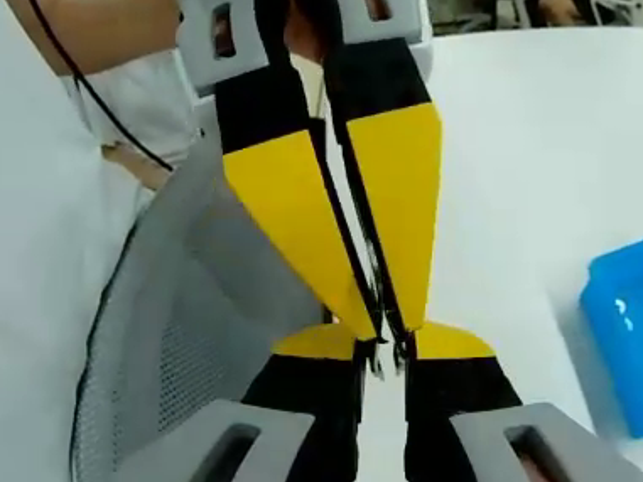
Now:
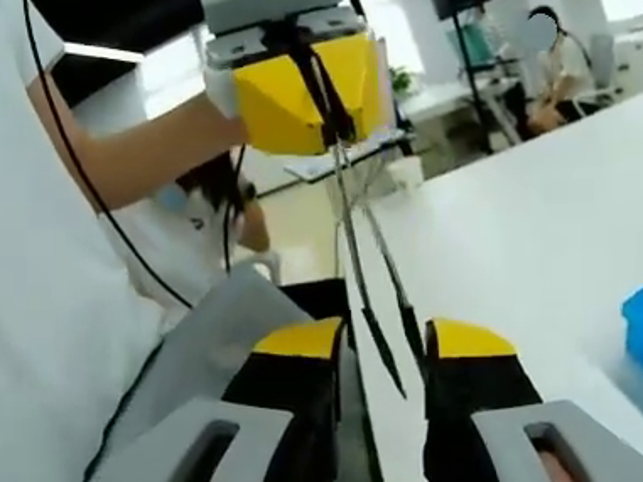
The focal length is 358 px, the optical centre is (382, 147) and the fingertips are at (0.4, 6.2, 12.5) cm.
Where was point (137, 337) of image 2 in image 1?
[112, 234]
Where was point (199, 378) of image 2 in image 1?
[179, 261]
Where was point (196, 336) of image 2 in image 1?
[172, 217]
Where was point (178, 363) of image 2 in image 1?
[156, 249]
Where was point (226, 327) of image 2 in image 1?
[203, 201]
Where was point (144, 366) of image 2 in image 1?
[121, 254]
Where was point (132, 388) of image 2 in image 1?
[111, 280]
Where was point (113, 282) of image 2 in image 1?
[86, 169]
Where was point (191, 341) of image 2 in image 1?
[167, 221]
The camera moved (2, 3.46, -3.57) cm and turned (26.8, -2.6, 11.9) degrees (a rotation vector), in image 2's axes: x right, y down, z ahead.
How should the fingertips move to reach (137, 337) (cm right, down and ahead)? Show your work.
Same point in image 1: (112, 234)
Lens distortion: too large to triangulate
Estimated depth ≈ 18.4 cm
Right of the camera ≈ -17.5 cm
Down from the camera ≈ 13.6 cm
From the fingertips = (right, down, depth) - fingertips = (-17.5, 13.6, 18.4) - (0.4, 6.2, 12.5) = (-17.9, 7.4, 5.9) cm
Would closing now pinch that exact spot? no
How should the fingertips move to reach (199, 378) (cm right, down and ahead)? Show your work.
Same point in image 1: (179, 261)
Lens distortion: too large to triangulate
Estimated depth ≈ 19.9 cm
Right of the camera ≈ -13.5 cm
Down from the camera ≈ 17.1 cm
From the fingertips = (right, down, depth) - fingertips = (-13.5, 17.1, 19.9) - (0.4, 6.2, 12.5) = (-13.9, 10.9, 7.4) cm
Would closing now pinch that exact spot? no
